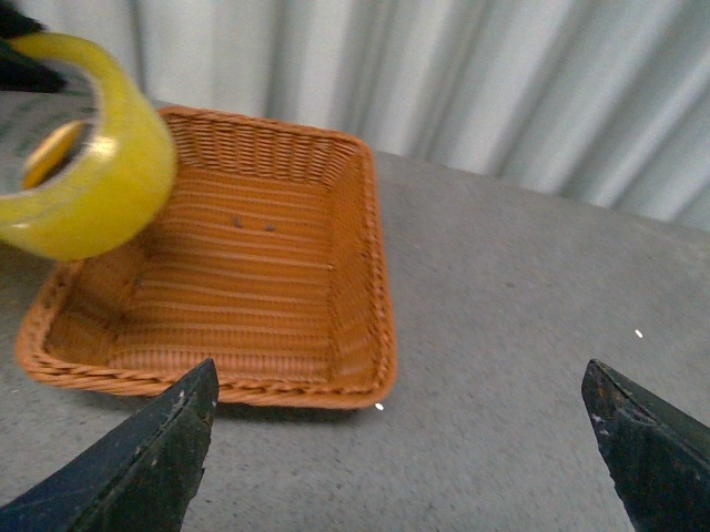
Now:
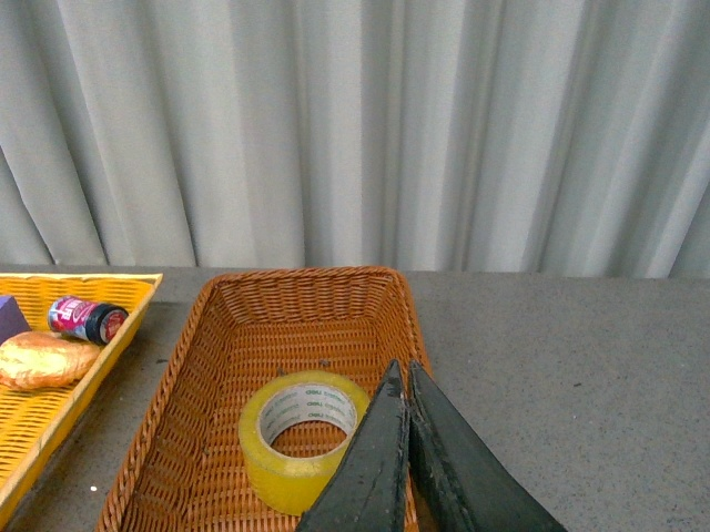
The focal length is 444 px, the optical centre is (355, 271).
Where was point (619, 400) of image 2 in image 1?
[542, 304]
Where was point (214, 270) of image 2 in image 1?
[163, 103]
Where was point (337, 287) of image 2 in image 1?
[299, 147]
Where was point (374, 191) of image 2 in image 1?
[354, 51]
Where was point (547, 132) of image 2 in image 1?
[549, 27]
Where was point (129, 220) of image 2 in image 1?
[61, 16]
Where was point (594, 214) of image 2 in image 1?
[565, 130]
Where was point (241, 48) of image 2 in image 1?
out of view
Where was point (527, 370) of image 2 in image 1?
[468, 264]
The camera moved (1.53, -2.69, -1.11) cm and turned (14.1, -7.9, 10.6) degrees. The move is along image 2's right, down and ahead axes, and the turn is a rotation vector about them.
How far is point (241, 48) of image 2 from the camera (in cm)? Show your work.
Match in image 1: out of view, so can't triangulate
Depth by eye: about 51.3 cm
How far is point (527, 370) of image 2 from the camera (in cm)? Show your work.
Match in image 1: (468, 264)
Lens distortion: small
Without the rotation = (468, 264) rotated by (-14.1, 7.9, -10.6) degrees = (546, 348)
Shift in y = 348 - 370 = -22 px
Pixels from centre = 348 - 271 = 77 px
Depth = (focal length * move down - pixels from centre * move ahead) / shift = (444 * (-2.69) - 77 * (-1.11)) / (-22) = (-1194.36 - (-85.47)) / (-22) = -1108.89 / (-22) = 50.4 cm
